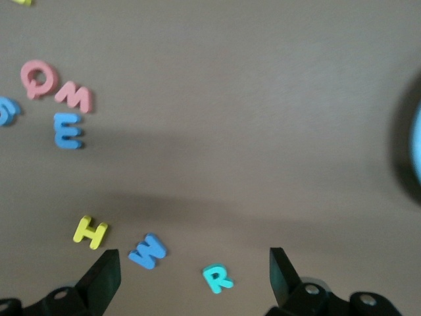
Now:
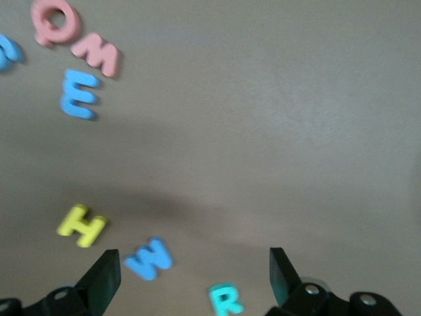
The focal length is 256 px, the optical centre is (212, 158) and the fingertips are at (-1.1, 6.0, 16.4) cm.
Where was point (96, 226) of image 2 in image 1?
[100, 231]
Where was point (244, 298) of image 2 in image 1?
[234, 275]
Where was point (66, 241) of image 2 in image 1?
[80, 246]
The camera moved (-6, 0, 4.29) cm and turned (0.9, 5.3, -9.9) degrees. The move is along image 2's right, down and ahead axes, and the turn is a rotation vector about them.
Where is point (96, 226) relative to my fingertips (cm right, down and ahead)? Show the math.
In image 1: (100, 231)
Lens distortion: small
With the camera's turn undone = (100, 231) rotated by (-0.9, -5.3, 9.9) degrees = (58, 215)
Shift in x = 58 - 96 = -38 px
Pixels from centre = 58 - 212 = -154 px
Depth = (focal length * move right - pixels from centre * move ahead) / shift = (256 * (-6) - (-154) * 4.29) / (-38) = (-1536 - (-660.66)) / (-38) = -875.34 / (-38) = 23.0 cm
Right of the camera = (x - centre x) * depth / focal length = (96 - 212) * 23.0 / 256 = -10.4 cm
Down from the camera = (y - centre y) * depth / focal length = (226 - 158) * 23.0 / 256 = 6.1 cm
Offset = (right, down, depth) - fingertips = (-10.4, 6.1, 23.0) - (-1.1, 6.0, 16.4) = (-9.3, 0.1, 6.6) cm
Would the fingertips close on that exact spot? no
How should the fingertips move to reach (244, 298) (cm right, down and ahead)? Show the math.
In image 1: (234, 275)
Lens distortion: small
With the camera's turn undone = (234, 275) rotated by (-0.9, -5.3, 9.9) degrees = (190, 280)
Shift in x = 190 - 244 = -54 px
Pixels from centre = 190 - 212 = -22 px
Depth = (focal length * move right - pixels from centre * move ahead) / shift = (256 * (-6) - (-22) * 4.29) / (-54) = (-1536 - (-94.38)) / (-54) = -1441.62 / (-54) = 26.7 cm
Right of the camera: about 3.5 cm
Down from the camera: about 14.7 cm
Offset = (right, down, depth) - fingertips = (3.5, 14.7, 26.7) - (-1.1, 6.0, 16.4) = (4.6, 8.7, 10.3) cm
Would the fingertips close on that exact spot? no
